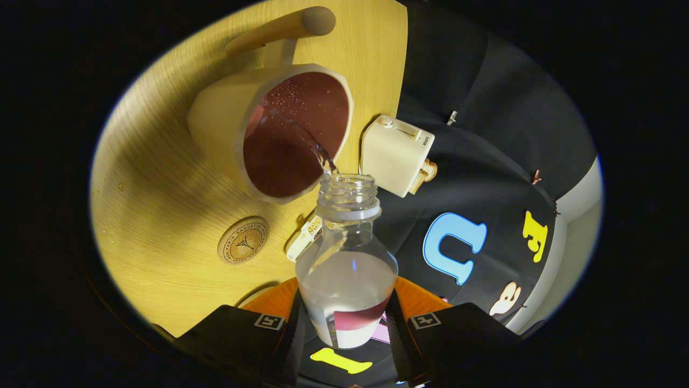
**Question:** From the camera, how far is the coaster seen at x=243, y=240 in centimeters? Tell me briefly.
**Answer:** 19.6 centimeters.

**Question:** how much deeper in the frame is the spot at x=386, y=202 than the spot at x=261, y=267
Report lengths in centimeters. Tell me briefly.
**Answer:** Just about 43.7 centimeters.

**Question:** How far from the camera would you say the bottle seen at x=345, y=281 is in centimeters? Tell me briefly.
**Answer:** Somewhere near 8.1 centimeters.

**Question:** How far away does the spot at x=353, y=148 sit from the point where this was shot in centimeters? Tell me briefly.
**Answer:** Depth: 41.5 centimeters.

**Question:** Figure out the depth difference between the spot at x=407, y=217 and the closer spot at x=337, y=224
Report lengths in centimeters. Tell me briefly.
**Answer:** About 58.5 centimeters.

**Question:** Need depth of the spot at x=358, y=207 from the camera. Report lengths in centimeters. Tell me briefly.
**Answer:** About 8.2 centimeters from the camera.

